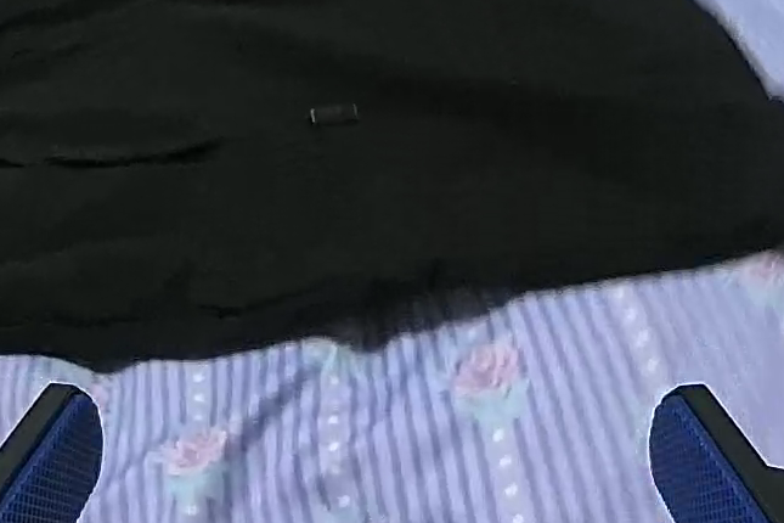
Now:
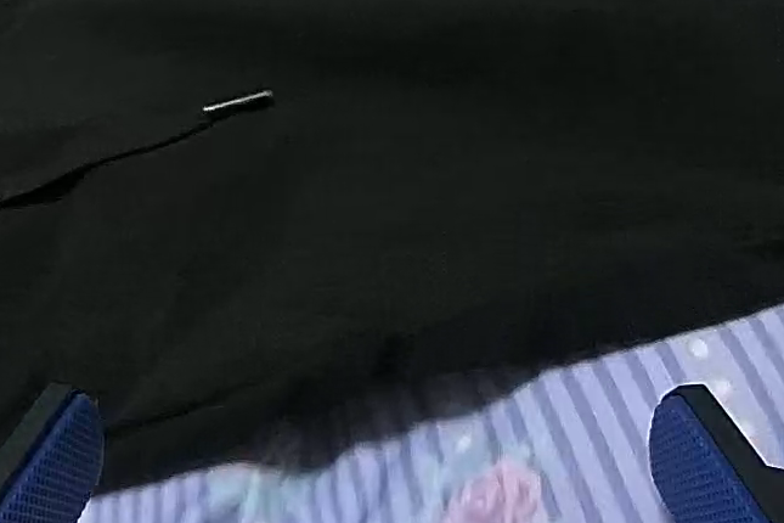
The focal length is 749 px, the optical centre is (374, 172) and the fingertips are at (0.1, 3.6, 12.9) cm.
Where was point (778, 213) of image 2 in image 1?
[679, 221]
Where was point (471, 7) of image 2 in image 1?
[501, 73]
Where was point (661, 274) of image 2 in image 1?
[604, 248]
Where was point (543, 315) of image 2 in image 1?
[527, 264]
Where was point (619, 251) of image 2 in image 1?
[579, 231]
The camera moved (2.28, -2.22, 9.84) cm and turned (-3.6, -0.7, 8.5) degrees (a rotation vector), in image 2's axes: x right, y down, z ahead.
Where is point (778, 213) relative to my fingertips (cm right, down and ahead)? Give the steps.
Same point in image 1: (679, 221)
Lens distortion: too large to triangulate
Depth by eye: about 14.0 cm
Right of the camera: about 8.4 cm
Down from the camera: about 0.8 cm
From the fingertips = (right, down, depth) - fingertips = (8.4, 0.8, 14.0) - (0.1, 3.6, 12.9) = (8.3, -2.8, 1.1) cm
Between the fingers? no
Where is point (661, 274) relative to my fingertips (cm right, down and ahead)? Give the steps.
Same point in image 1: (604, 248)
Lens distortion: significant, but it mostly cancels in the depth
Corrected for the turn = (604, 248) rotated by (3.6, 0.7, -8.5) degrees = (619, 166)
Shift in y = 166 - 274 = -108 px
Pixels from centre = 166 - 172 = -6 px
Depth = (focal length * move down - pixels from centre * move ahead) / shift = (749 * (-2.22) - (-6) * 9.84) / (-108) = (-1662.78 - (-59.04)) / (-108) = -1603.74 / (-108) = 14.8 cm
Right of the camera: about 6.0 cm
Down from the camera: about 2.1 cm
From the fingertips = (right, down, depth) - fingertips = (6.0, 2.1, 14.8) - (0.1, 3.6, 12.9) = (5.9, -1.5, 1.9) cm
Between the fingers? no
